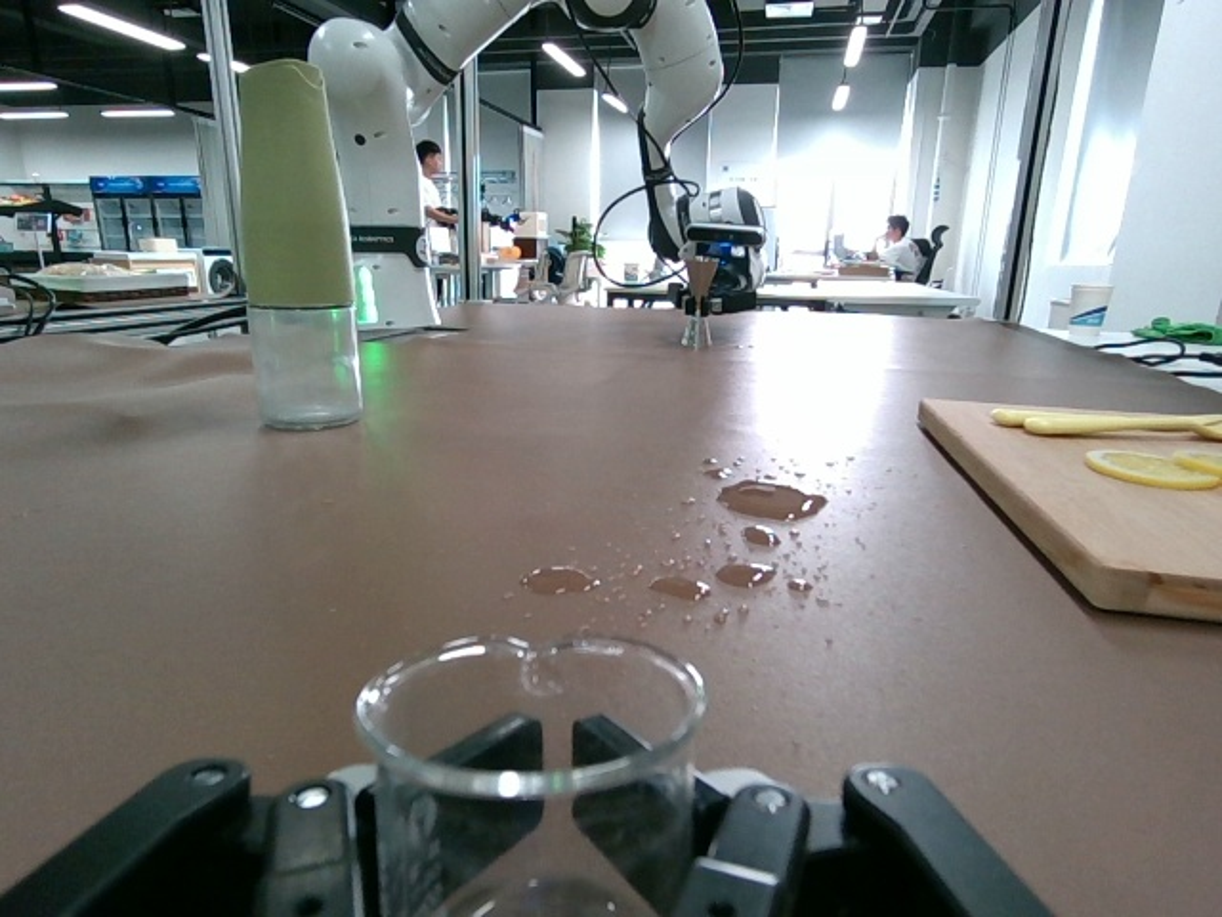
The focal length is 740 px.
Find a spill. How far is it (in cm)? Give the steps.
Position in the image: (753, 497)
Edges: (721, 492), (819, 510)
Apparent size = sqrt((819 - 721)^2 + (510 - 492)^2) = 100 px
Physical size ≈ 5.2 cm
Depth = focal length * physical size / apparent size = 740 * 5.2 / 100 = 38.5 cm
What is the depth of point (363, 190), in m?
0.982
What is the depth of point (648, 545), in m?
0.322
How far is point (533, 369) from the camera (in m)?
0.789
